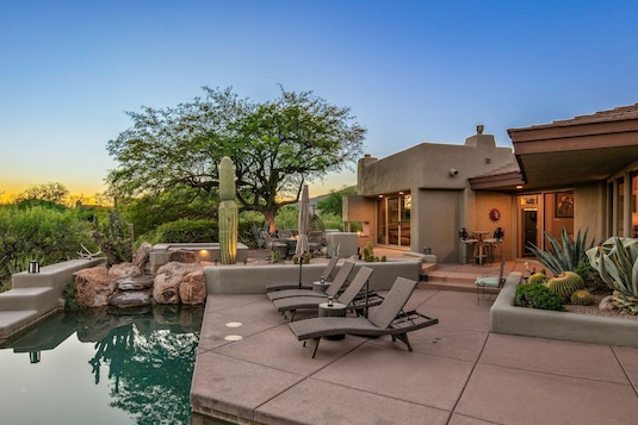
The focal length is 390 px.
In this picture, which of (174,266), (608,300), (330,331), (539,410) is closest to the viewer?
(539,410)

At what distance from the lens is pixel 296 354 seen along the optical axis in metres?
5.18

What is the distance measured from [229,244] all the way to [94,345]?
4682 mm

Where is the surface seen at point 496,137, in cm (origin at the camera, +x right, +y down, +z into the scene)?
(689, -291, 1513)

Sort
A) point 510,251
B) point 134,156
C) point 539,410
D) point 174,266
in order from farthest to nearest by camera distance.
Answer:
point 134,156
point 510,251
point 174,266
point 539,410

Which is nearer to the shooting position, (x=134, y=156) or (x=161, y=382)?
(x=161, y=382)

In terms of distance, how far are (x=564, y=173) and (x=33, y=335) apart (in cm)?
1194

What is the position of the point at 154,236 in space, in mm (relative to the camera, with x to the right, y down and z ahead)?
(-8350, 1217, 19762)

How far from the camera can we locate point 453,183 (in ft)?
45.6

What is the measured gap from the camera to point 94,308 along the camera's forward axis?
31.1 feet

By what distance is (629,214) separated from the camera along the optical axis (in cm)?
827

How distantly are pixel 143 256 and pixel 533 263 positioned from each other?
500 inches

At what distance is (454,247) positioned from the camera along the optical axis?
1414 centimetres

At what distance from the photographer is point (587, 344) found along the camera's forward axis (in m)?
5.59

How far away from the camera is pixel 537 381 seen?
4260 millimetres

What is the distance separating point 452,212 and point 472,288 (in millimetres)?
4930

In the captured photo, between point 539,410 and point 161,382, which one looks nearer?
point 539,410

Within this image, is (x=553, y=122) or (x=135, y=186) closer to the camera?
(x=553, y=122)

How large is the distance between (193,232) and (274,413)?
17.1 metres

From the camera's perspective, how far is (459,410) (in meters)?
3.58

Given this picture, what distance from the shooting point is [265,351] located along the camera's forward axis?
17.3 ft

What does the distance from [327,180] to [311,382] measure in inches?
719

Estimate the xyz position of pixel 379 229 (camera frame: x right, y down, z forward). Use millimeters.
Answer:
(2846, 787, 18204)
